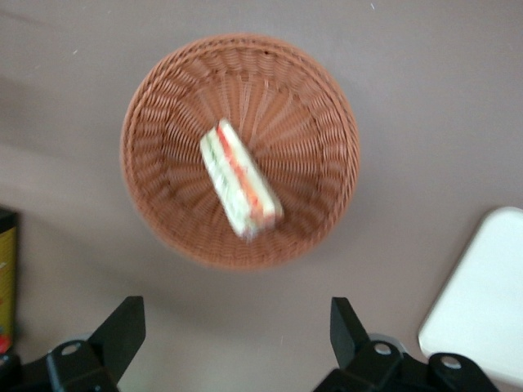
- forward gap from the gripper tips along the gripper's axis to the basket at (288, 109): 27.4 cm.
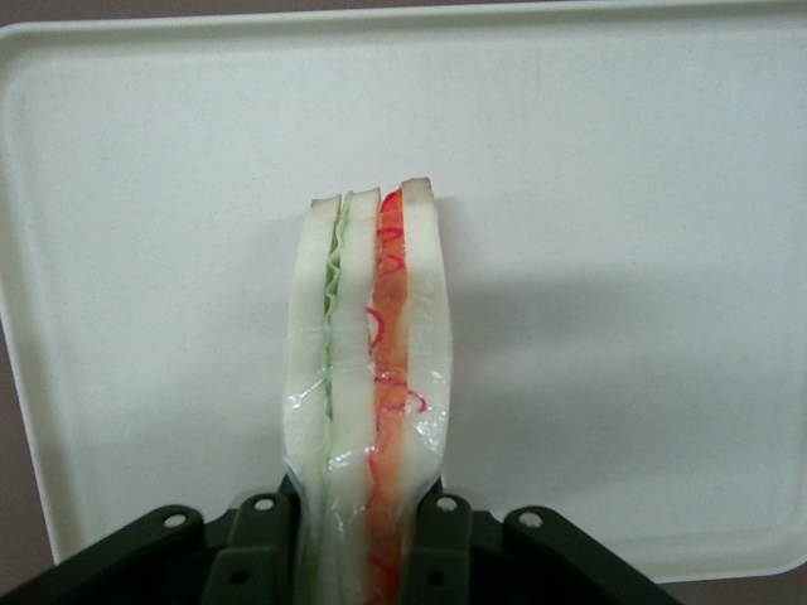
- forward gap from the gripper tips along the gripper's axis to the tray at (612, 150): 6.8 cm.
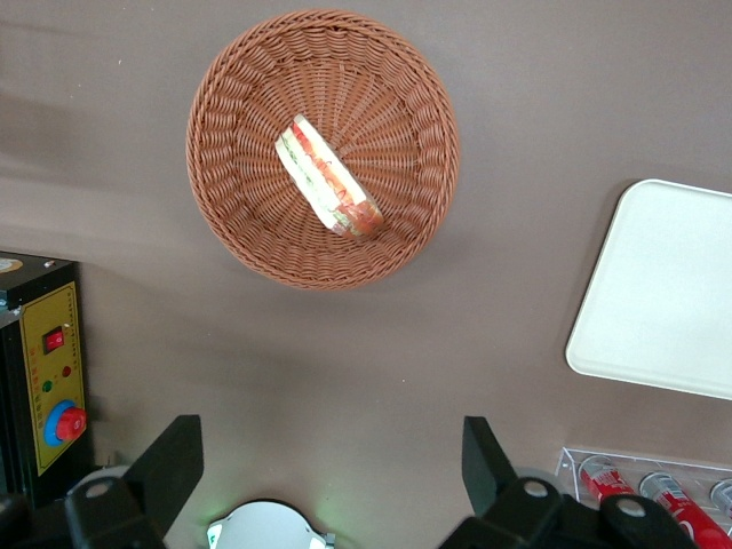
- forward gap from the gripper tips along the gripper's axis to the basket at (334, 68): 36.8 cm.
